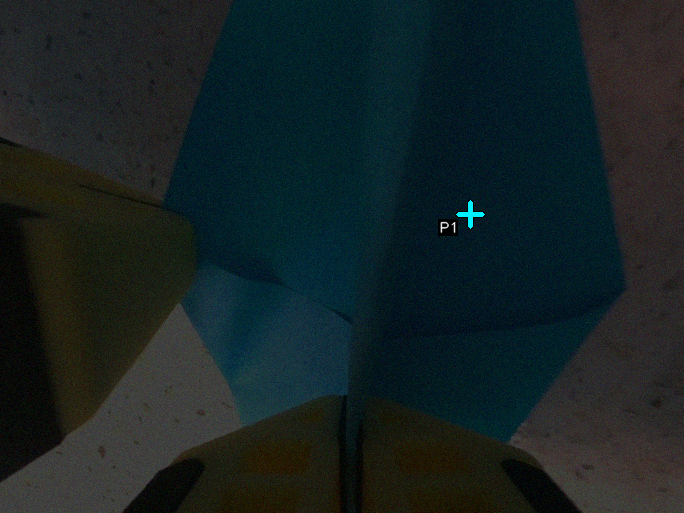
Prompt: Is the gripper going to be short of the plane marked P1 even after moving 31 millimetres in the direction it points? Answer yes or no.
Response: No.

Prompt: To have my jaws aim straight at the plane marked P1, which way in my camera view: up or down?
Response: Up.

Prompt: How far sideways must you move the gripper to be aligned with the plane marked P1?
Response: Right 26 millimetres.

